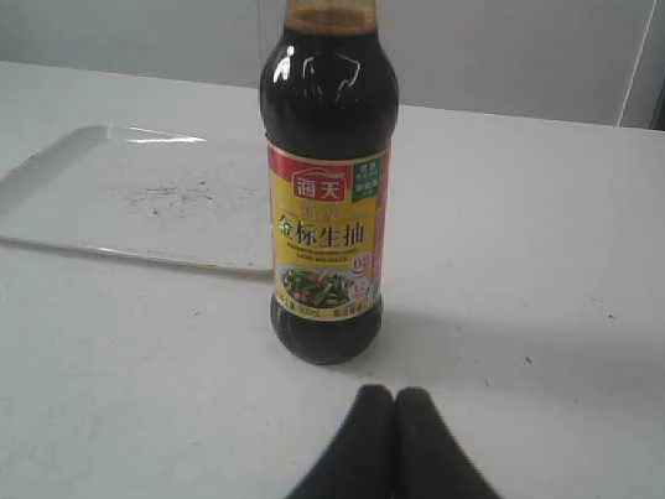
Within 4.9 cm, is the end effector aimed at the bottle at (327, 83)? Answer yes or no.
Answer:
No
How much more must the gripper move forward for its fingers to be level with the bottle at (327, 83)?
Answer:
About 16.0 cm
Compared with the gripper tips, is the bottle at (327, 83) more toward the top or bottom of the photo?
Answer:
Top
